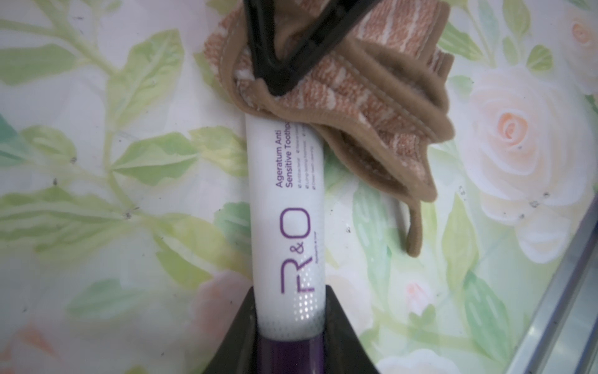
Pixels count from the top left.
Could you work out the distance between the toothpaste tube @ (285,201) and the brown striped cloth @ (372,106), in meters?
About 0.051 m
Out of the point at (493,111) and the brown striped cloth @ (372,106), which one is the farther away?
The point at (493,111)
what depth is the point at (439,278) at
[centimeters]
About 11.6 cm
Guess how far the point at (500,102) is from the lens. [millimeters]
About 152 mm
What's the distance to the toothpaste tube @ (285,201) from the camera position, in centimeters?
About 8.5 cm
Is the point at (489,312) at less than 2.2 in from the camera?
No
